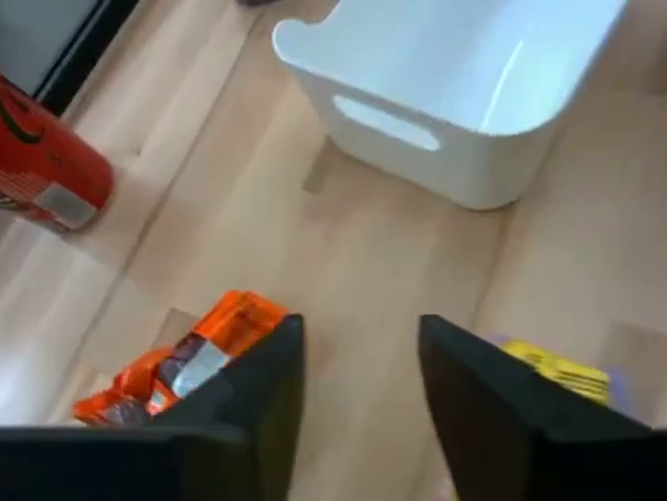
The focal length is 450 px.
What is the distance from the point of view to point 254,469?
5.9 centimetres

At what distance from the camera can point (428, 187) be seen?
0.819ft

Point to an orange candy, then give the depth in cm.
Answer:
[200,354], 21.8 cm

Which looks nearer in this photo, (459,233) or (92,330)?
(459,233)

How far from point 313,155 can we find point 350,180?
0.105 feet

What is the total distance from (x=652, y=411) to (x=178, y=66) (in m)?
0.36

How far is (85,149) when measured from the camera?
28.8 cm

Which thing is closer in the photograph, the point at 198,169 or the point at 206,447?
the point at 206,447

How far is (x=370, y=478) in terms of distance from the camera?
8.22 inches

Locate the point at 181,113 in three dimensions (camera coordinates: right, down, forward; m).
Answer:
(-0.111, -0.100, 0.325)

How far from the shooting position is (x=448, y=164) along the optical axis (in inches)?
8.17

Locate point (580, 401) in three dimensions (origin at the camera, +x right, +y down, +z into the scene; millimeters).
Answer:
(36, 22, 66)

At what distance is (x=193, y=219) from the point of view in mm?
287

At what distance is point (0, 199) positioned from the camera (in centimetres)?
25.4

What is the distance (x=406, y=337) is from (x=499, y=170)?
3.62 inches

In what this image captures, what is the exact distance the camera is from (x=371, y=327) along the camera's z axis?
0.770 ft

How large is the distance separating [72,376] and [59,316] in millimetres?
43

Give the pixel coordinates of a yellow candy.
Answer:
(553,369)
